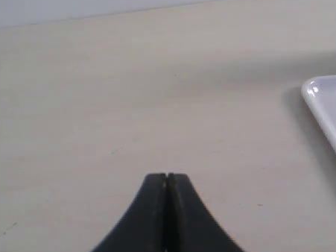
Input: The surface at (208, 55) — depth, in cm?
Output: 50.4
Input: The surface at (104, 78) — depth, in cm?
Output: 48.0
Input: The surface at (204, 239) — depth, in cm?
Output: 8.0
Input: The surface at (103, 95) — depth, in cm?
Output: 45.2
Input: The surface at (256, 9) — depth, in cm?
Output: 60.8
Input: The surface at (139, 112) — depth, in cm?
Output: 41.9
